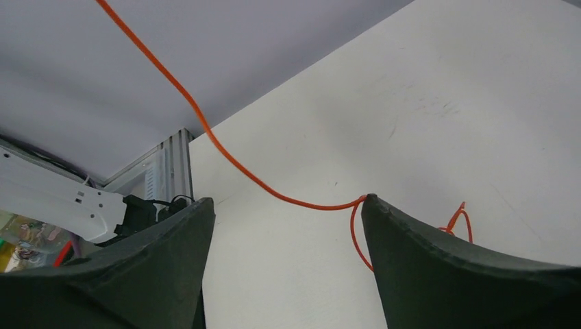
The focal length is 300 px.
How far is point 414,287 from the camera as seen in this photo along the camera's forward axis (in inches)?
3.48

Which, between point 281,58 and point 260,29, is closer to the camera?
point 260,29

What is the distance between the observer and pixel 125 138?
0.714m

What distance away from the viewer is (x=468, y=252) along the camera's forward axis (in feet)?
0.256

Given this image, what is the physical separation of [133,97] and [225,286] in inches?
17.82

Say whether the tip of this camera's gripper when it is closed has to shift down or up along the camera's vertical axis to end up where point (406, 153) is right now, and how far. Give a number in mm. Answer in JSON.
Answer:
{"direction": "up", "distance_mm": 38}

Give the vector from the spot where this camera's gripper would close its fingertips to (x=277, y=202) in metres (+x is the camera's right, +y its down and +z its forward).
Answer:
(-0.022, 0.042, 0.351)

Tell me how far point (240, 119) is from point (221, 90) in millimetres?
93

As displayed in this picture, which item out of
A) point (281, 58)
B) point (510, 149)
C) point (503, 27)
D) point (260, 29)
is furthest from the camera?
point (281, 58)

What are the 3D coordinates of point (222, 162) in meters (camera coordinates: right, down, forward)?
(-0.142, -0.010, 0.613)

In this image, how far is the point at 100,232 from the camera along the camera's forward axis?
16.75 inches

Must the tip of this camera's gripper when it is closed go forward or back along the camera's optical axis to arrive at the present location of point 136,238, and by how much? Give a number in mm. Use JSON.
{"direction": "back", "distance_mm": 56}

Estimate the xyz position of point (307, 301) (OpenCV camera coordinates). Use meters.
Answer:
(0.022, 0.181, 0.397)

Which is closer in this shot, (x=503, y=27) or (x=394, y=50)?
(x=503, y=27)

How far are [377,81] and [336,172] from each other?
7.50 inches

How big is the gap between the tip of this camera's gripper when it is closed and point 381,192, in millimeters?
306

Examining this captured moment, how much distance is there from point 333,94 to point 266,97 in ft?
0.532

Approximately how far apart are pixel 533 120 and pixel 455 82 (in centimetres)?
12.1

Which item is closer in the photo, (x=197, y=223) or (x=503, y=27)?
(x=197, y=223)

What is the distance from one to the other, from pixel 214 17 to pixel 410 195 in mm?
478

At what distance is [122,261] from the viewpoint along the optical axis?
0.072 metres

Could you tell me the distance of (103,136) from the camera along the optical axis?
27.26 inches

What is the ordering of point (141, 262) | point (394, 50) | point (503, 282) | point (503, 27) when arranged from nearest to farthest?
point (503, 282), point (141, 262), point (503, 27), point (394, 50)

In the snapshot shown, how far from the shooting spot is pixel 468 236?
349mm

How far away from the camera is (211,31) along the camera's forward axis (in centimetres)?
58.2

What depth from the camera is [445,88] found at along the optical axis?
46.1 centimetres

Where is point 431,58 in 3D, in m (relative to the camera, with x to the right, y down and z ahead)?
(0.240, -0.185, 0.501)
